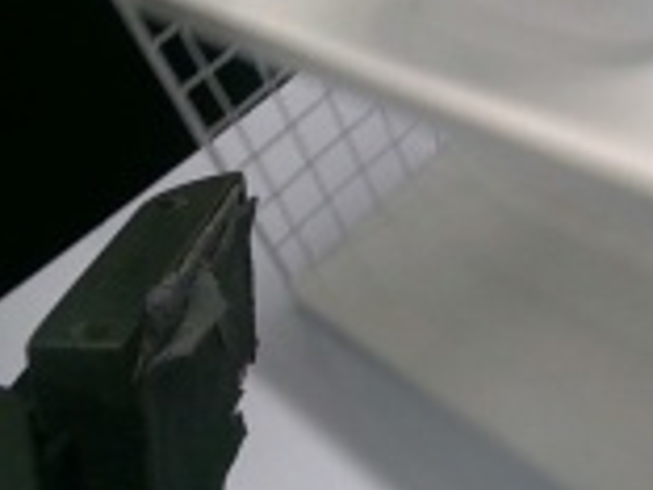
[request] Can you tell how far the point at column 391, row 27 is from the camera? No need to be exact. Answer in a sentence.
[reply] I'd estimate 11 in.
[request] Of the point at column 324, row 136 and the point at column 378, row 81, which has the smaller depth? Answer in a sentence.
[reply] The closer one is the point at column 378, row 81.
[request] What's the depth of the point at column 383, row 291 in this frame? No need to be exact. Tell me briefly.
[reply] Maybe 18 in.
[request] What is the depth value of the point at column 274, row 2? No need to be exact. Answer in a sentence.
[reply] The camera is 12 in from the point at column 274, row 2.
